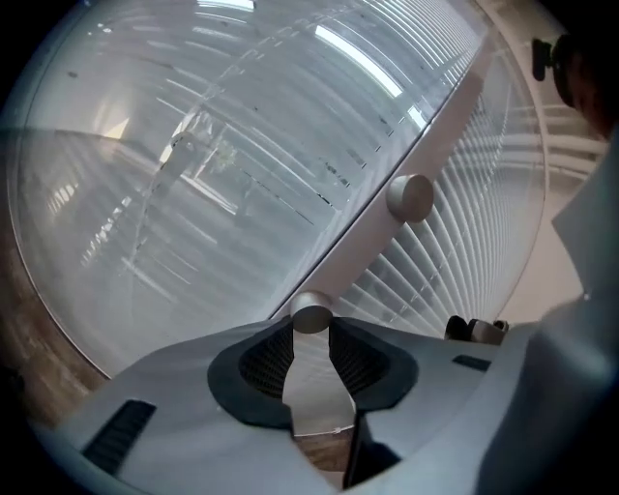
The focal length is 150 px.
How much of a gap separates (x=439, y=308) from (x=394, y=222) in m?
0.278

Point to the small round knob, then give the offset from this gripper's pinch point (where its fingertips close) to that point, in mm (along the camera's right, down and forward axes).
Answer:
[311, 315], offset (-7, -4, -10)

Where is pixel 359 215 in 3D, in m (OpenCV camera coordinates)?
(0.035, -0.023, 0.099)

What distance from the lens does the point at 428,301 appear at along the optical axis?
0.209 meters

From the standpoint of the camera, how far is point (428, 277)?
0.191 metres

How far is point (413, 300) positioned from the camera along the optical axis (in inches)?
7.83

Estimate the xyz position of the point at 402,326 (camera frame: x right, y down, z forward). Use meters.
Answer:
(0.167, 0.141, 0.218)

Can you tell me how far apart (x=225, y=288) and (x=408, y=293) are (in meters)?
0.247

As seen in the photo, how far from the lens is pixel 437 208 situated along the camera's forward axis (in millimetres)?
155

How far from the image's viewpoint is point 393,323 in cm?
20.9

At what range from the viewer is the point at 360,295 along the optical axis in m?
0.175

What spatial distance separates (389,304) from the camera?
19.0 cm

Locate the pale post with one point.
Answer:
(425, 145)

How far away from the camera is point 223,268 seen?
13.6 centimetres

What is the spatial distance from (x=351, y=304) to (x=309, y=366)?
0.155 metres

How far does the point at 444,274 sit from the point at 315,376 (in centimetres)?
30.9
